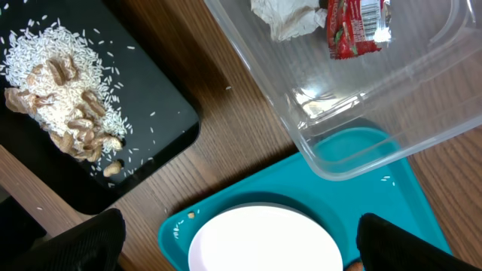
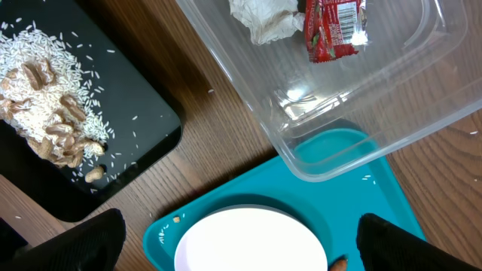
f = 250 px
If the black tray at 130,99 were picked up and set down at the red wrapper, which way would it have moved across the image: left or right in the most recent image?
Right
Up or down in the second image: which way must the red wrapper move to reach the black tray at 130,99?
Down
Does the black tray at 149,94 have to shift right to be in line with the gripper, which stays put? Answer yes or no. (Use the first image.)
Yes
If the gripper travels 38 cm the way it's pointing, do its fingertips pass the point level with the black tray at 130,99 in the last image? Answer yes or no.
Yes
